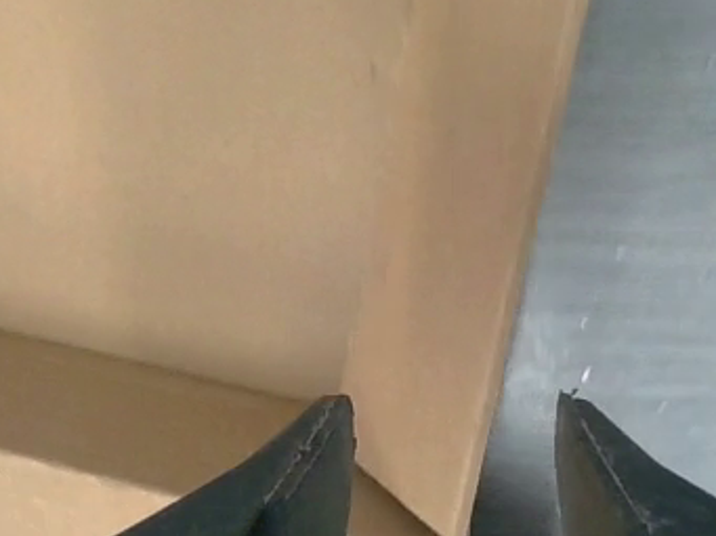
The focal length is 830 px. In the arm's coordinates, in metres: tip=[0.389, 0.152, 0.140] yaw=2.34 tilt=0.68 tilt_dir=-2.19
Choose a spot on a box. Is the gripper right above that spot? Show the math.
Box: at (183, 85)
Where the gripper would land: (480, 342)
Offset right in the picture ≈ -0.104 m
Offset up in the picture ≈ 0.065 m
Picture right, in the arm's axes = (cos(yaw), sin(yaw)) = (cos(2.34), sin(2.34)) = (-0.696, 0.718)
Picture up, in the arm's axes = (-sin(yaw), cos(yaw)) = (-0.718, -0.696)
Move = offset right * picture right + offset up * picture up = -0.104 * (-0.696, 0.718) + 0.065 * (-0.718, -0.696) = (0.026, -0.120) m
New position = tip + move = (0.389, 0.152) + (0.026, -0.120) = (0.415, 0.032) m
Length of the move = sqrt(0.026^2 + (-0.120)^2) = 0.123 m
Lined up (within 0.02 m)? 0.123 >= 0.02, so no
